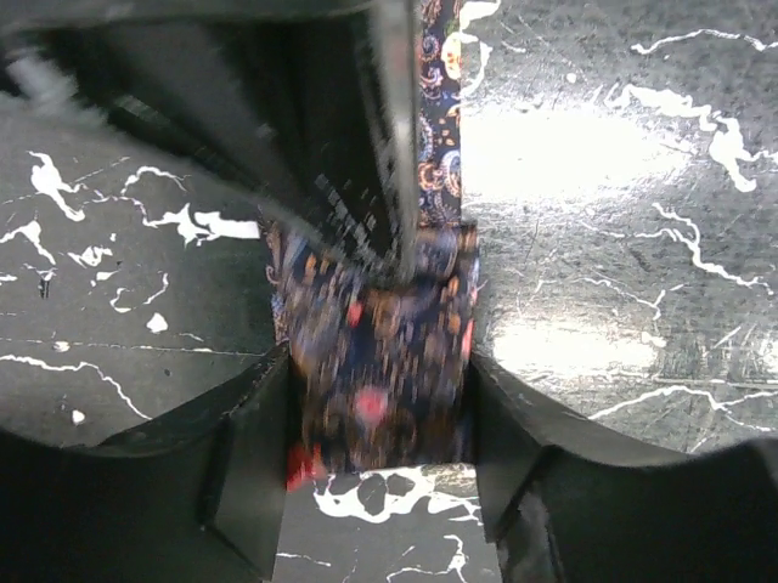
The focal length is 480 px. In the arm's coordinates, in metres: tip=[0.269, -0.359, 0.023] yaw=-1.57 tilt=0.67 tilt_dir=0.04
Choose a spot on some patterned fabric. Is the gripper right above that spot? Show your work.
Patterned fabric: pixel (379, 355)
Going straight down, the gripper lands at: (384, 357)
Error right in the image ≈ -0.001 m
Error up in the image ≈ 0.009 m
Image right, in the arm's axes = (cos(yaw), sin(yaw)) = (cos(-1.57), sin(-1.57)) = (0.001, -1.000)
Image up, in the arm's axes = (-sin(yaw), cos(yaw)) = (1.000, 0.001)
Move = error right * image right + error up * image up = -0.001 * (0.001, -1.000) + 0.009 * (1.000, 0.001) = (0.009, 0.001) m
Goal = tip + move = (0.269, -0.359) + (0.009, 0.001) = (0.278, -0.358) m
Length of the move = sqrt(0.009^2 + 0.001^2) = 0.009 m
Lined up (within 0.02 m)? 0.009 < 0.02, so yes
